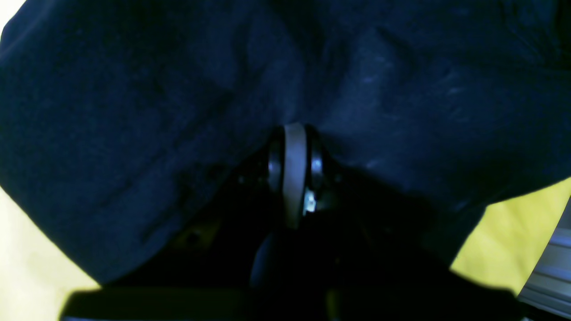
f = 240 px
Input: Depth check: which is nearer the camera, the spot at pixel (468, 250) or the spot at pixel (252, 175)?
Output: spot at pixel (252, 175)
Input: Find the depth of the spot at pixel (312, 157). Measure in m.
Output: 0.098
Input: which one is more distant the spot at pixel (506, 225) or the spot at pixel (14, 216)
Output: spot at pixel (506, 225)
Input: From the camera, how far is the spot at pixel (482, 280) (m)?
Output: 0.159
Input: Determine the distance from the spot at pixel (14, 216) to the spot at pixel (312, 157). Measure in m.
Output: 0.128
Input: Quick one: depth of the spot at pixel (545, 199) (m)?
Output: 0.180
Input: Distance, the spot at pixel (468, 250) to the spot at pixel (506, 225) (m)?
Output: 0.038
